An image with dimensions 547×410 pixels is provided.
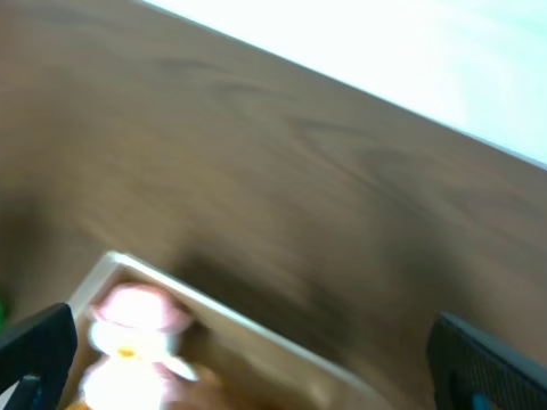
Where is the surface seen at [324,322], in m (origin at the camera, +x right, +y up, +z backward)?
(0.046, -0.109, -0.345)

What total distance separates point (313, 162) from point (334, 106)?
9.5 centimetres

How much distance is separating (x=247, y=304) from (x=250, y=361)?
0.174ft

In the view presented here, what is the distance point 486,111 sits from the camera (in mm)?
443

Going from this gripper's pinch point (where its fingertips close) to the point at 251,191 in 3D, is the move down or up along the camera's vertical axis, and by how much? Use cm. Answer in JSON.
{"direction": "up", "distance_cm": 4.9}

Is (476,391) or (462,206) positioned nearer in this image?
(476,391)

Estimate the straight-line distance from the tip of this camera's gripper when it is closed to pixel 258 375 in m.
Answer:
0.245

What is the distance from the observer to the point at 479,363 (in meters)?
0.077

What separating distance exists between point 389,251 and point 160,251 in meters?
0.232

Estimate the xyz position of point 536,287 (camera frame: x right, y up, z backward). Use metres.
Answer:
(0.262, -0.083, -0.386)

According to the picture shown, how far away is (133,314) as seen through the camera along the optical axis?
9.65 inches

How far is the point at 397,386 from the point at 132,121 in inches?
15.54

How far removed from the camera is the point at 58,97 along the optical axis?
44.3cm

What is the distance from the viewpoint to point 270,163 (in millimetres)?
427

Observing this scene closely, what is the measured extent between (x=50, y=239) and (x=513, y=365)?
388 millimetres

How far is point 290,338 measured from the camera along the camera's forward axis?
0.334 m

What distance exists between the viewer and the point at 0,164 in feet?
1.272

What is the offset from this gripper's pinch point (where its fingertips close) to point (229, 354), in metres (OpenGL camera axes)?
(-0.032, -0.096, -0.224)

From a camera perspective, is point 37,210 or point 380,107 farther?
point 380,107

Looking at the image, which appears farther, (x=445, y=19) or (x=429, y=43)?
(x=429, y=43)

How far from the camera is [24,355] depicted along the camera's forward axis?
73mm

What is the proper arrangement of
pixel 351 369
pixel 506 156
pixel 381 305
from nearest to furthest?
pixel 351 369 < pixel 381 305 < pixel 506 156

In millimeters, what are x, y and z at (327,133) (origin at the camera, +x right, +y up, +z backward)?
(65, 87, -457)

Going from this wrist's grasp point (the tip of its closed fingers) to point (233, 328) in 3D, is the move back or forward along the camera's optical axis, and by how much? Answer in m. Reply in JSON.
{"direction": "forward", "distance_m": 0.161}

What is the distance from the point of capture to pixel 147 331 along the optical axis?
0.244 m

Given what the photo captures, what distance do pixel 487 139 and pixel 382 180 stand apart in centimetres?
15.5

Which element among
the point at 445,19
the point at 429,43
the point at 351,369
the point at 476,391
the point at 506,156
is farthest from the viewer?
the point at 506,156
